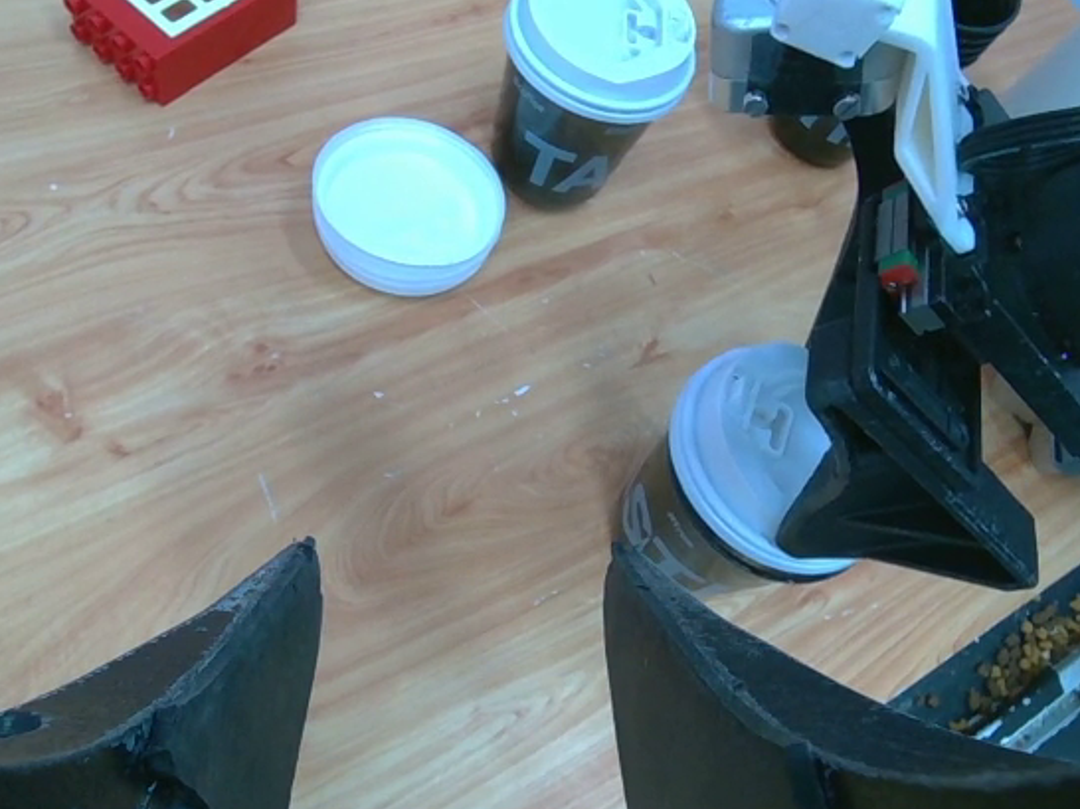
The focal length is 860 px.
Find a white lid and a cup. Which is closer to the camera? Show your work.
White lid: at (410, 202), depth ≈ 41.5 cm
Cup: at (604, 34), depth ≈ 37.5 cm
Compare the depths: 37.5 < 41.5
Closer to the camera: cup
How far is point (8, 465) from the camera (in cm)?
35.2
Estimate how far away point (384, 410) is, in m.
0.399
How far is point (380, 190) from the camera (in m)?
0.412
